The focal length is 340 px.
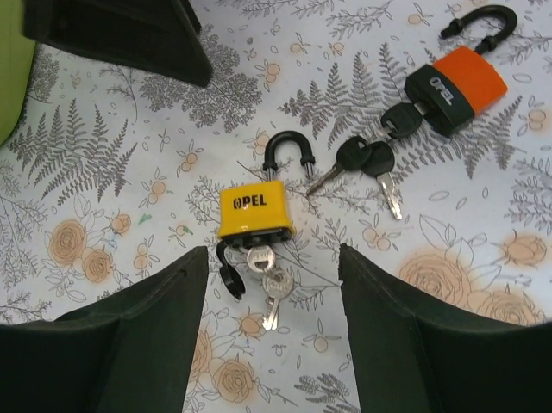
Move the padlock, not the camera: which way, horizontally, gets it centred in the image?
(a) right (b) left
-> (b)
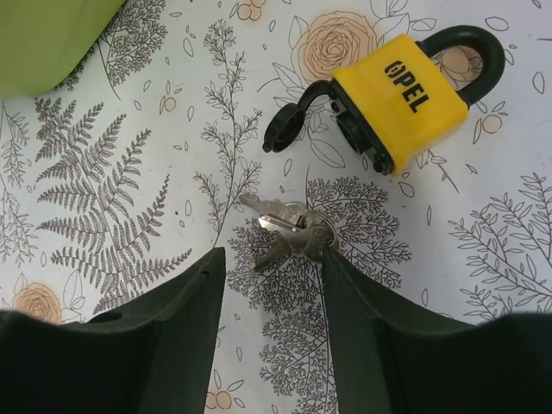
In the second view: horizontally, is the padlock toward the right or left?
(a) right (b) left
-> (a)
